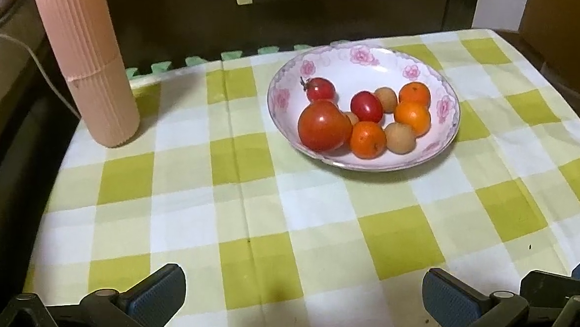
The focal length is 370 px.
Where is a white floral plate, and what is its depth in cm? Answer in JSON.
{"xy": [352, 66], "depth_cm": 39.4}
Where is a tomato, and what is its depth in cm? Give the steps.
Pixel: (325, 129)
Opposite edges: (304, 110), (341, 146)
Apparent size = √((341 − 304)² + (146 − 110)²) = 52 px
True size ≈ 4.2 cm
Depth = focal length × true size / apparent size = 370 × 4.2 / 52 = 29.9 cm
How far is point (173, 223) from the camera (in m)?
0.289
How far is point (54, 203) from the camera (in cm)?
29.5
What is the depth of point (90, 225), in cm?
28.3
